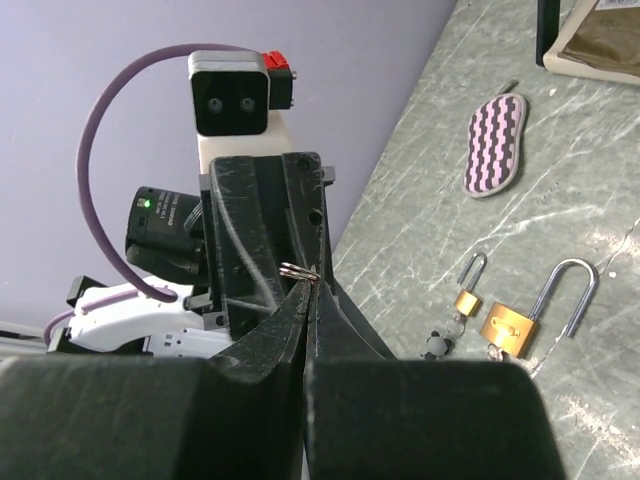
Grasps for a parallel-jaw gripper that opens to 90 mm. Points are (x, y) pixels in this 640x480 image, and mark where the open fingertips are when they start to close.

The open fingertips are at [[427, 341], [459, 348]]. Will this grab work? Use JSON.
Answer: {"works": true}

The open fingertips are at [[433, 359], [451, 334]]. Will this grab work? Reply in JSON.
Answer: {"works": true}

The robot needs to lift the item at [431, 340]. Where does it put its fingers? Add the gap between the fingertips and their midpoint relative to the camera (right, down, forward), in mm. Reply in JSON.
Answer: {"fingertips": [[439, 362], [446, 325]], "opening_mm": 50, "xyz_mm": [157, 144, 532]}

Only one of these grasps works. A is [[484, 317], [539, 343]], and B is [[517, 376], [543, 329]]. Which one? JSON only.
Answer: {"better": "A", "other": "slips"}

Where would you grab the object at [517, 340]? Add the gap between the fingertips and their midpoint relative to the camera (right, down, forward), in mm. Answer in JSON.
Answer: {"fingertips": [[498, 354], [522, 304]], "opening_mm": 66, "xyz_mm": [214, 107, 456]}

